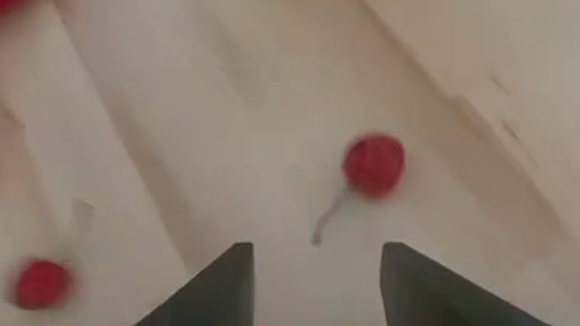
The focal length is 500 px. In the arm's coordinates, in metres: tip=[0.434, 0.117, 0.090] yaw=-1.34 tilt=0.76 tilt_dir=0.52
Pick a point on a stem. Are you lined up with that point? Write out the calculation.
Stem: pixel (347, 188)
Where the gripper would land if it went straight down: (366, 303)
Gap right in the image ~ -0.006 m
Gap up in the image ~ 0.049 m
Image right, in the arm's axes = (cos(yaw), sin(yaw)) = (cos(-1.34), sin(-1.34)) = (0.229, -0.973)
Image up, in the arm's axes = (-sin(yaw), cos(yaw)) = (0.973, 0.229)
Move = gap right * image right + gap up * image up = -0.006 * (0.229, -0.973) + 0.049 * (0.973, 0.229) = (0.046, 0.017) m
Goal = tip + move = (0.434, 0.117) + (0.046, 0.017) = (0.480, 0.134) m
Distance to move = sqrt(0.046**2 + 0.017**2) = 0.049 m
Lined up (within 0.02 m)? 0.049 >= 0.02, so no
